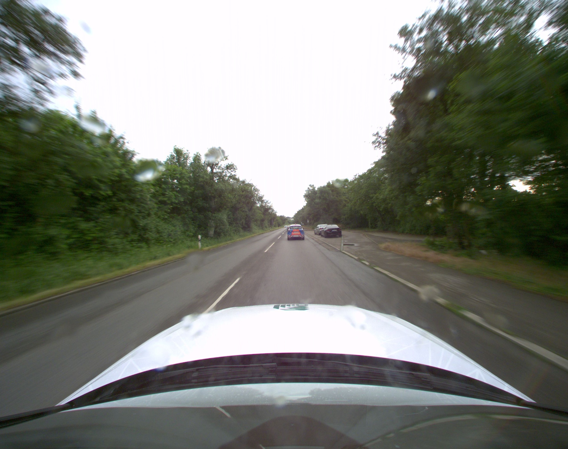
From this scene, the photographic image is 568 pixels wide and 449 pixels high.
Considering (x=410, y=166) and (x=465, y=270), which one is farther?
(x=410, y=166)

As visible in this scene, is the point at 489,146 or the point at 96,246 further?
the point at 96,246

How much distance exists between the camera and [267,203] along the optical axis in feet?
218

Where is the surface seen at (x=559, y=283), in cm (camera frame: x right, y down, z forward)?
(538, 118, 421)

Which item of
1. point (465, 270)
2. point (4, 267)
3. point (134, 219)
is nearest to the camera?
point (465, 270)

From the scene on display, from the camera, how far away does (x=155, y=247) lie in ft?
47.6

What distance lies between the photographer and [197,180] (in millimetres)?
21779

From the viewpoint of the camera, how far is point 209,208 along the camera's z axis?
2288 cm

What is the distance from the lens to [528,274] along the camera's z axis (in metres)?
4.80

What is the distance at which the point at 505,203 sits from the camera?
7536 millimetres

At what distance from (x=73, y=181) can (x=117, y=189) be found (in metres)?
3.92

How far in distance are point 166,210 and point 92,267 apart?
9.28 metres

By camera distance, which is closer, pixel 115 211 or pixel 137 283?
pixel 137 283

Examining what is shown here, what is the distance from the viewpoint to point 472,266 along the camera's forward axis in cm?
603

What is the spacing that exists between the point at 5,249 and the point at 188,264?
5.86m

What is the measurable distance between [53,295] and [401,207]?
13799 mm

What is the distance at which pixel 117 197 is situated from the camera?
40.0 feet

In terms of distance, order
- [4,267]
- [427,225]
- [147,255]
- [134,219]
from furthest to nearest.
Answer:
1. [427,225]
2. [134,219]
3. [147,255]
4. [4,267]

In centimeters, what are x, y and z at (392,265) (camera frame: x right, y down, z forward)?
(362, 144, 734)

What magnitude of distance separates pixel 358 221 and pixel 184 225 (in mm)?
44299

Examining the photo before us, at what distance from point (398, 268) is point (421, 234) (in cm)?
2105

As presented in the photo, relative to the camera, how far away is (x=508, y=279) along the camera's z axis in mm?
4934

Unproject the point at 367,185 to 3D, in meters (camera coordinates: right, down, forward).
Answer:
(12.09, -5.67, 32.17)
